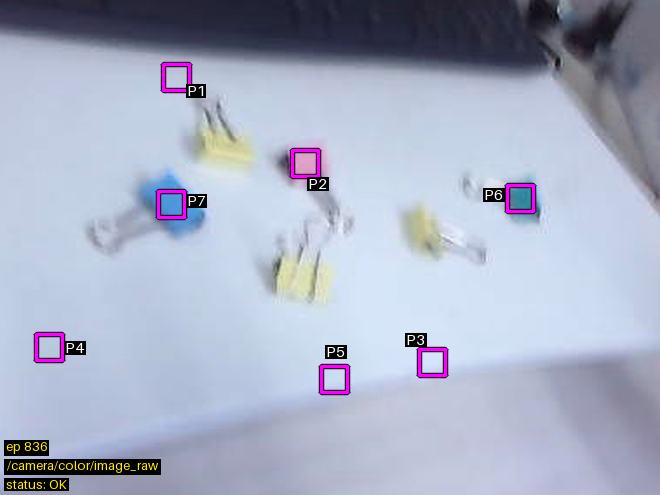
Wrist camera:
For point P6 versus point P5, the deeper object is point P6.
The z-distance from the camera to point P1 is 38.6 centimetres.
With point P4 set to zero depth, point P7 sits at 5.7 centimetres.
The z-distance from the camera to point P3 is 35.5 centimetres.
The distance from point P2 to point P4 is 16.5 centimetres.
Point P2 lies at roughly 38.7 centimetres from the camera.
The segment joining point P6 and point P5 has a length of 20.1 centimetres.
